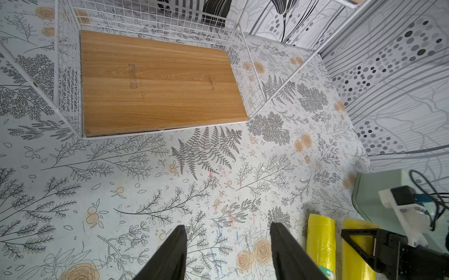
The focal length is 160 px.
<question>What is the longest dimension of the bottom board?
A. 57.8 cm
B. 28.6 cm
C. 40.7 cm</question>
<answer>B</answer>
